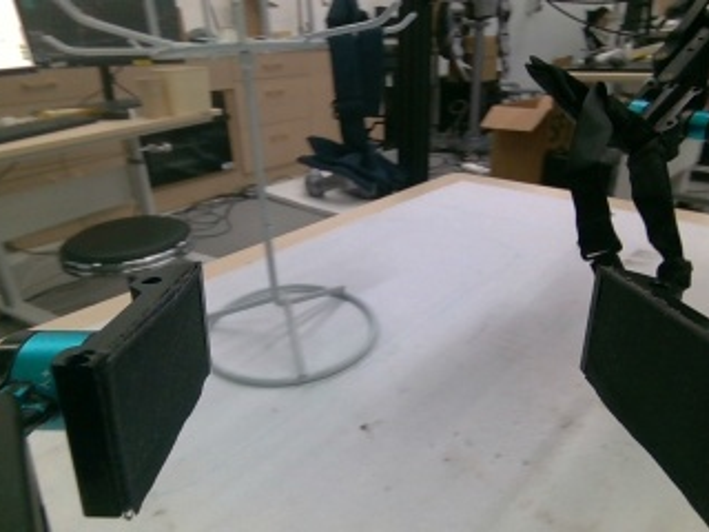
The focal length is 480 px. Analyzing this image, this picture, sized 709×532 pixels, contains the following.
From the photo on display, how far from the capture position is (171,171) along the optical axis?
2.62m

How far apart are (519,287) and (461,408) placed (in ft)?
0.57

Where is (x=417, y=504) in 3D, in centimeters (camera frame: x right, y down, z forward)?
(3.1, 11.6, 23.3)

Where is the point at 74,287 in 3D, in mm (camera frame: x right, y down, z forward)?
(-1133, 85, 1919)

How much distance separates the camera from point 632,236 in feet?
1.71

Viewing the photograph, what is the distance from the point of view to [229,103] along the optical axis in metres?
2.76

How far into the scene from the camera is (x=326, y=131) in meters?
3.32

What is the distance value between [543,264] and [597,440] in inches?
8.97

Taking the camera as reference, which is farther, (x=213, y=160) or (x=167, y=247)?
(x=213, y=160)

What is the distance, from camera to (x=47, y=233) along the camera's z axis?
1.84 m

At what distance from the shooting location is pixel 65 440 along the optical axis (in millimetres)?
278

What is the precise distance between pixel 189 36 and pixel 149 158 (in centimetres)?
74.1

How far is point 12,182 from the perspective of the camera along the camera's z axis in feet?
6.64

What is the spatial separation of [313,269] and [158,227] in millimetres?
911

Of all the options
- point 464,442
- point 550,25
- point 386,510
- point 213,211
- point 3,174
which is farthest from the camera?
point 550,25

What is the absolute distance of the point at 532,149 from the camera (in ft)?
7.30

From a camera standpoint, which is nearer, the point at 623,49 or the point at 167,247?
the point at 167,247

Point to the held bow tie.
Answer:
(605, 142)
